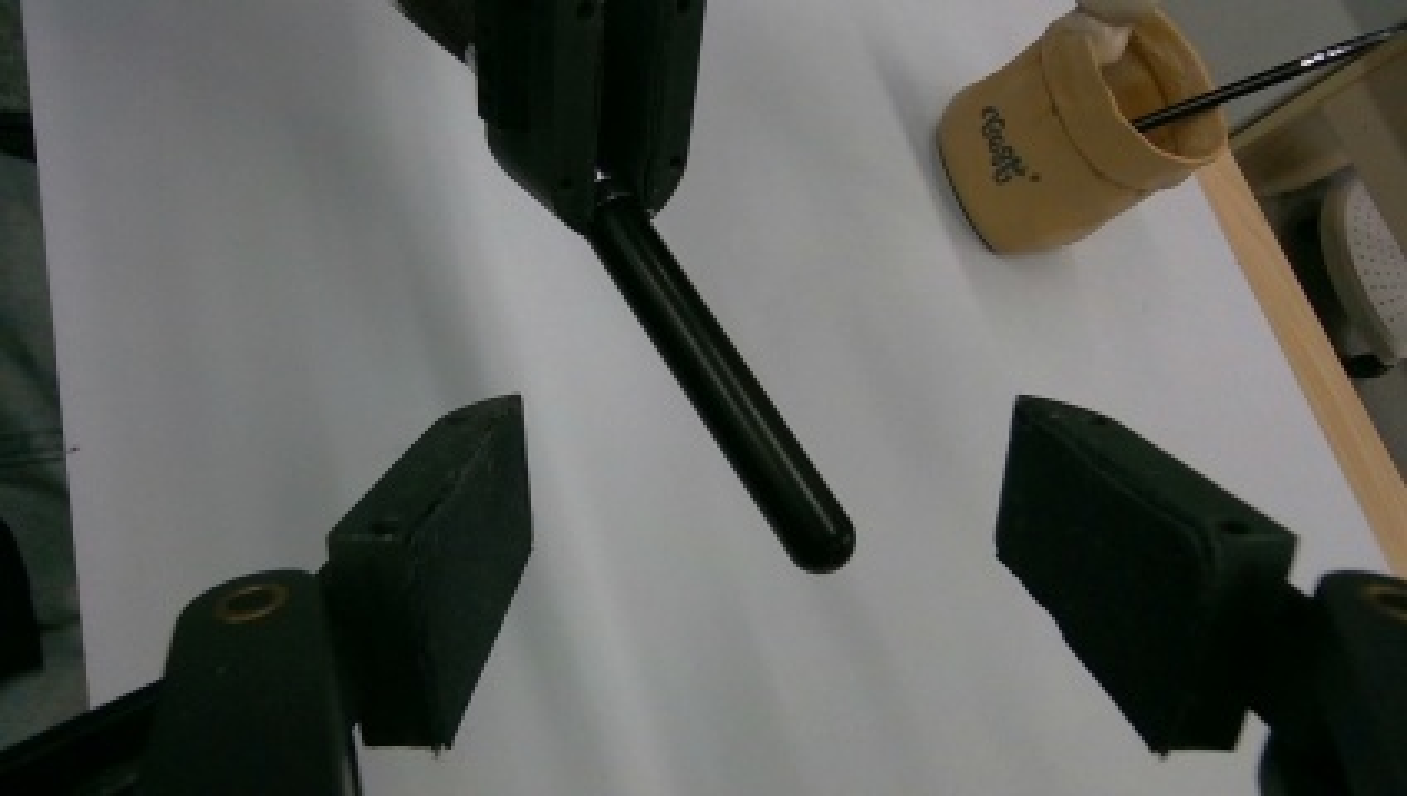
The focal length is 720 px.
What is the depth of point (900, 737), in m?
0.23
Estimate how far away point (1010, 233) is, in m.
0.30
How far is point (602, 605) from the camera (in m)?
0.20
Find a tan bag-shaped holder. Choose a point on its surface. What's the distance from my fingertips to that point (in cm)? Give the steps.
Where the fingertips would meet: pixel (759, 438), depth ≈ 11.2 cm
Tan bag-shaped holder: pixel (1053, 164), depth ≈ 27.3 cm
Ahead = object depth − fingertip depth = 27.3 − 11.2 = 16.1 cm
Right of the fingertips ≈ 12.5 cm
Down from the fingertips ≈ -9.5 cm
Straight-line distance = √(ahead² + right² + down²) = √(16.1² + 12.5² + (-9.5)²) = 22.5 cm
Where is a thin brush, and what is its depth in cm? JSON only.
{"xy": [1345, 51], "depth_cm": 25.9}
